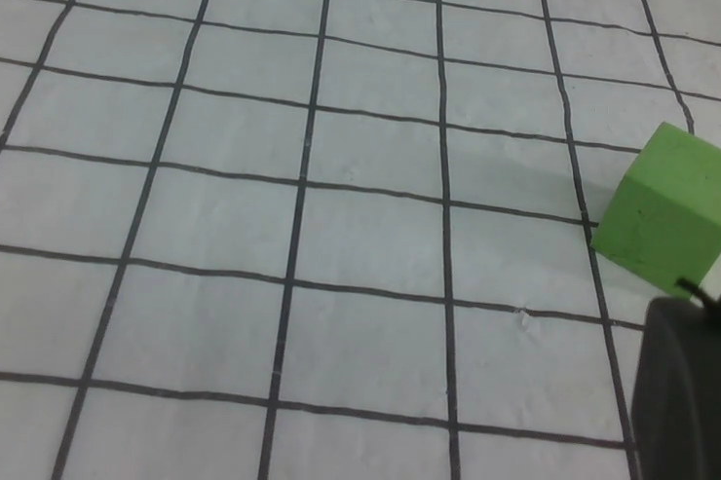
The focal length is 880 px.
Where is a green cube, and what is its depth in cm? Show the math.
Location: (677, 207)
Edges: (638, 276), (712, 145)
Apparent size = √((712 − 638)² + (276 − 145)²) = 150 px
Actual size ≈ 4.8 cm
Distance = focal length × actual size ÷ apparent size = 880 × 4.8 ÷ 150 = 28.2 cm
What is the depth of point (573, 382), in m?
0.254
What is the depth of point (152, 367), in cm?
23.7
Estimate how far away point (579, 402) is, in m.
0.249
